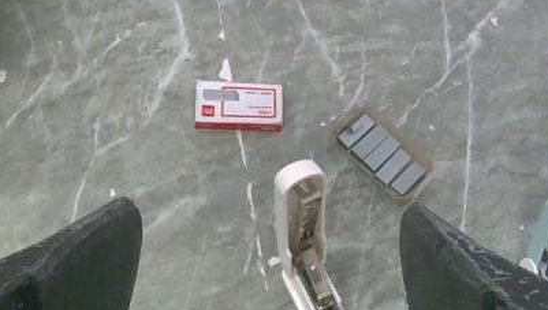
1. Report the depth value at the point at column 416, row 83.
0.513 meters
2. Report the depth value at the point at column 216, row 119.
0.459 meters
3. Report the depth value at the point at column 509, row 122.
0.507 meters
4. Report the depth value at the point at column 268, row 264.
0.432 meters
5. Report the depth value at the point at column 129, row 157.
0.453 meters
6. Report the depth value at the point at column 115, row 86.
0.477 meters
